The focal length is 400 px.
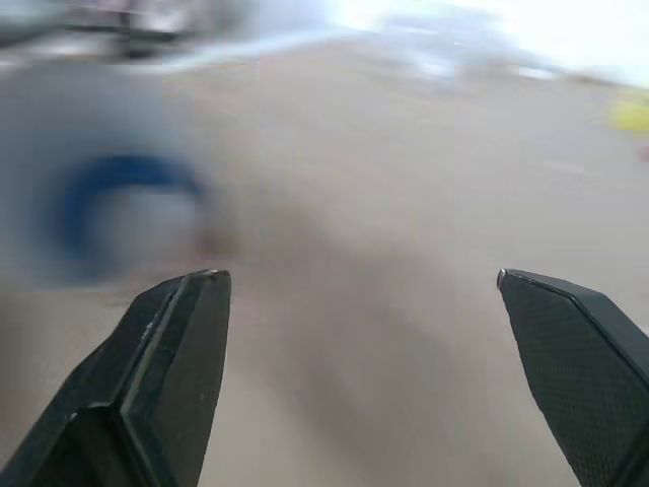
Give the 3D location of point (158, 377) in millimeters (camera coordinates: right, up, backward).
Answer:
(-24, -19, -58)

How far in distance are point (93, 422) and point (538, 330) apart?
83 millimetres

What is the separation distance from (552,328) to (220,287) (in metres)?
0.069

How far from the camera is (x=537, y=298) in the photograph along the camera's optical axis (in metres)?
0.084

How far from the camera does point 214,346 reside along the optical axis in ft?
0.267

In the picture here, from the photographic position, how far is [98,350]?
62 mm

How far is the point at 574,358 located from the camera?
0.071 meters

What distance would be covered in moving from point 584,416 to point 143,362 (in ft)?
0.242

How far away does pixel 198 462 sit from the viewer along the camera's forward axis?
71 millimetres

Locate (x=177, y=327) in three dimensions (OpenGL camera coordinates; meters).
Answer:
(-0.024, -0.013, -0.066)

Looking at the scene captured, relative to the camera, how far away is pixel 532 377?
8.7 cm

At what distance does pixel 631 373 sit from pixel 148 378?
2.82 inches

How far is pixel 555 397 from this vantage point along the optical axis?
78 millimetres

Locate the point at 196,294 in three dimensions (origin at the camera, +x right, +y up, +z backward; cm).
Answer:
(-2.4, -0.9, -7.3)

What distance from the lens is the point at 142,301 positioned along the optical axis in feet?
0.231

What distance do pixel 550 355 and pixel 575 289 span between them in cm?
1.4

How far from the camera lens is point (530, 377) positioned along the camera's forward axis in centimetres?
8.8
